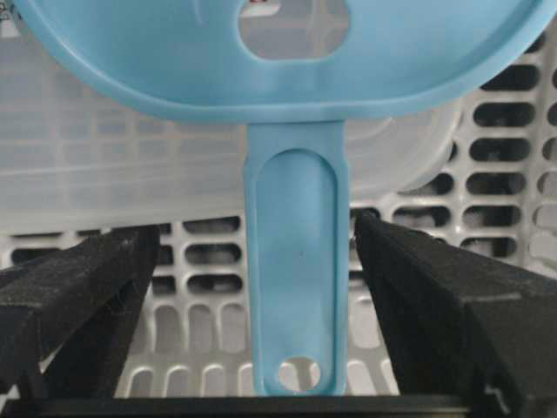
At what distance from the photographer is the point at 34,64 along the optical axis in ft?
0.437

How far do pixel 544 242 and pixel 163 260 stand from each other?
0.163m

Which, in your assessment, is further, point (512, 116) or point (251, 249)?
point (512, 116)

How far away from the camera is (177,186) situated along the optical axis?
14.4 centimetres

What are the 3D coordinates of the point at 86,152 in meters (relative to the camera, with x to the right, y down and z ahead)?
(-0.046, -0.013, 0.141)

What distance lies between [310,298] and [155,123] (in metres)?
0.060

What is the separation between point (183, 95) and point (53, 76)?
34 millimetres

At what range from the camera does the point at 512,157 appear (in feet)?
0.744

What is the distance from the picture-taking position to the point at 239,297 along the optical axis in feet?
0.792

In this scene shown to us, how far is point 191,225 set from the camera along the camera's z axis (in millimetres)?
234

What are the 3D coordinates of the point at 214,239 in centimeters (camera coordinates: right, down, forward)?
(-2.3, 1.4, 23.3)

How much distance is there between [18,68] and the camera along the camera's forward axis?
0.134 meters

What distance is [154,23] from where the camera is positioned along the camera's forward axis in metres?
0.125

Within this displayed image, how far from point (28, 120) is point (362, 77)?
0.272ft

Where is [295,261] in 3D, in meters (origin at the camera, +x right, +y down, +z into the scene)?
(0.007, 0.015, 0.143)

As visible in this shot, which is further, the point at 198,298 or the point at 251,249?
the point at 198,298

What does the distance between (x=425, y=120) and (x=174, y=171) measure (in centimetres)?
6.4

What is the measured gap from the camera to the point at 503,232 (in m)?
0.235

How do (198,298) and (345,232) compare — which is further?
(198,298)

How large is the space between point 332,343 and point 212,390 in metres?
0.092

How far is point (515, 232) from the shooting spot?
0.235m
